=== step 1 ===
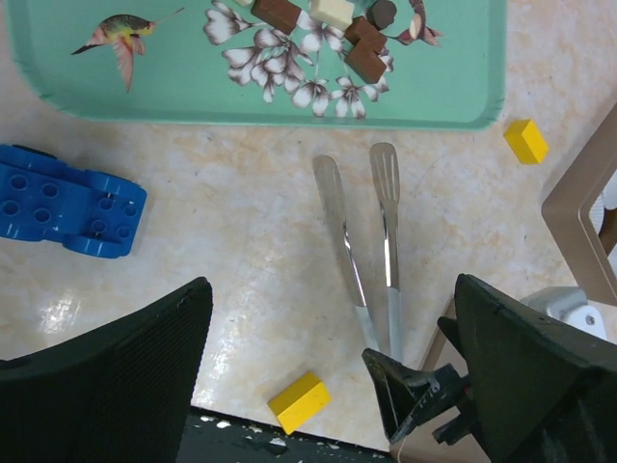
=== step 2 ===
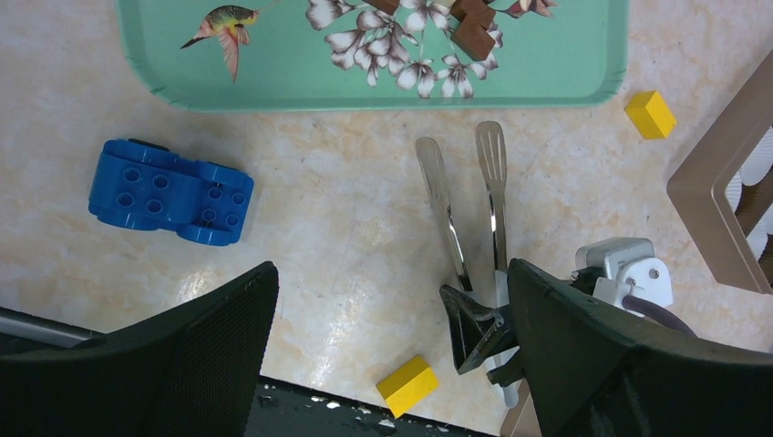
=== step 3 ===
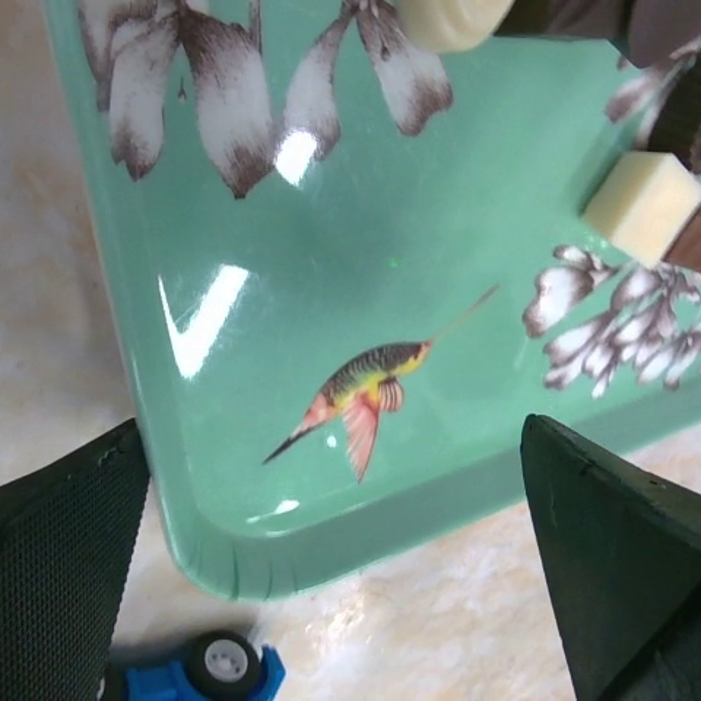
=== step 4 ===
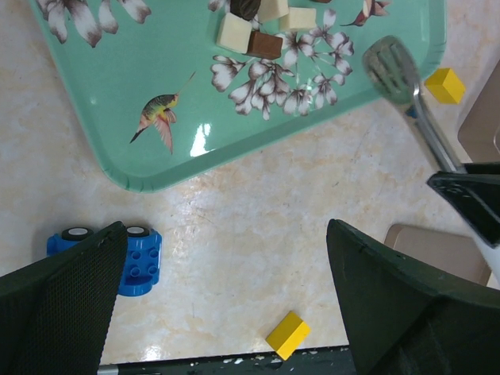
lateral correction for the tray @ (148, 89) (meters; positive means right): -0.07
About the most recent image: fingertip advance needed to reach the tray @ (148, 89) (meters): 0.17
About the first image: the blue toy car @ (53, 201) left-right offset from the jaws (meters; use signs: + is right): -0.17
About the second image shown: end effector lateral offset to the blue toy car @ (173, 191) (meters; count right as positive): -0.14
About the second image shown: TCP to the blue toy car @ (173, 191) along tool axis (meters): 0.10
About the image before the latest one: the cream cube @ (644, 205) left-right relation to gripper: right
